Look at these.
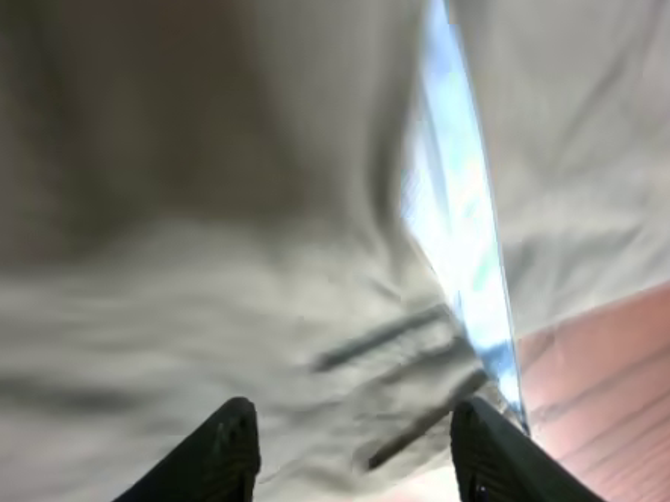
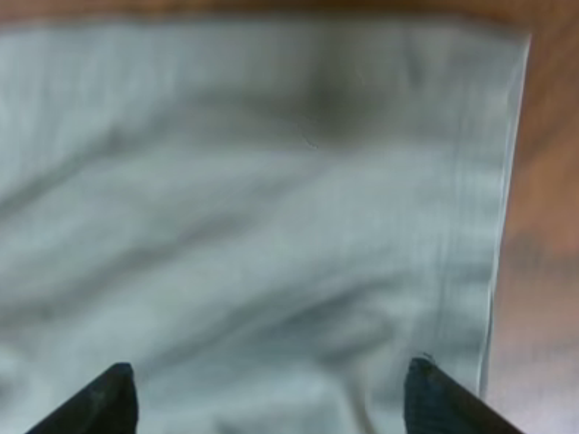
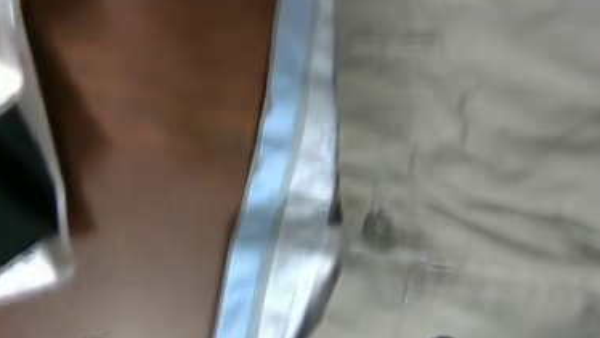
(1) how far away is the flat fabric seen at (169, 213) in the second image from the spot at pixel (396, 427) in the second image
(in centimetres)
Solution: 15.6
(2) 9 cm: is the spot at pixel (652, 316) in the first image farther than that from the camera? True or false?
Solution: True.
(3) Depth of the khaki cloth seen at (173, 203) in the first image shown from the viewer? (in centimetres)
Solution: 18.3
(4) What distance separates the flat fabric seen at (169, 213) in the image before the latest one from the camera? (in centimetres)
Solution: 25.3
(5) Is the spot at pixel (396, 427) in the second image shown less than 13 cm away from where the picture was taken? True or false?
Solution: False.
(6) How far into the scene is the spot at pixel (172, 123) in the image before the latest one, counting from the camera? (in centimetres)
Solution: 25.1
